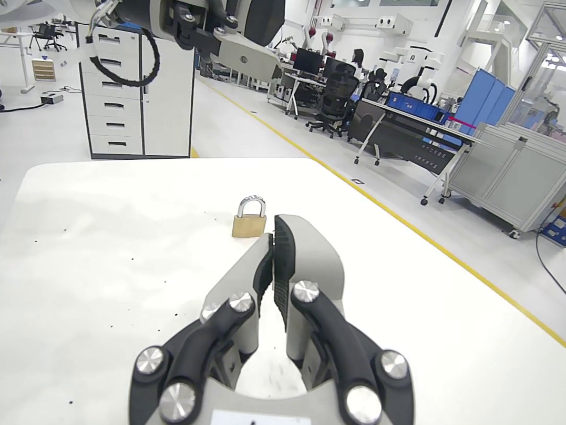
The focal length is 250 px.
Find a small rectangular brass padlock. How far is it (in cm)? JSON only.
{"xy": [245, 224], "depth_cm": 34.8}
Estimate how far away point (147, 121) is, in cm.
198.5
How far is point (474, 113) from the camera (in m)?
5.85
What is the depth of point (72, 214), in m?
0.34
